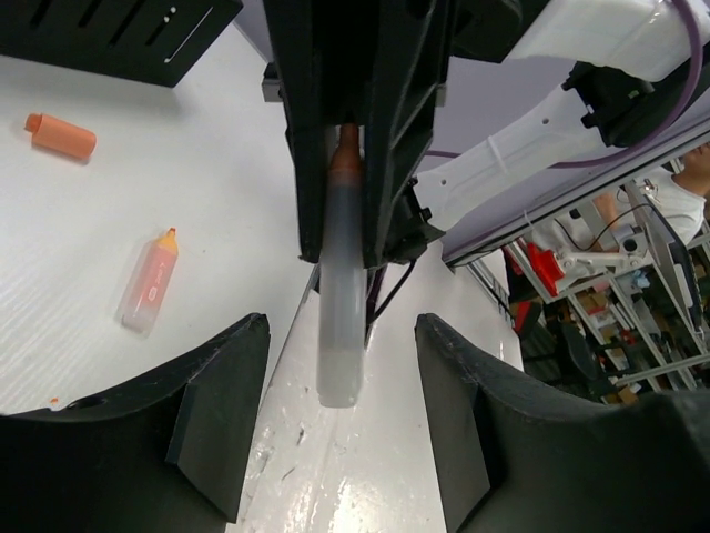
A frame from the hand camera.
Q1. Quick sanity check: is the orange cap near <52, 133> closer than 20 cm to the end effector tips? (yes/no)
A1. no

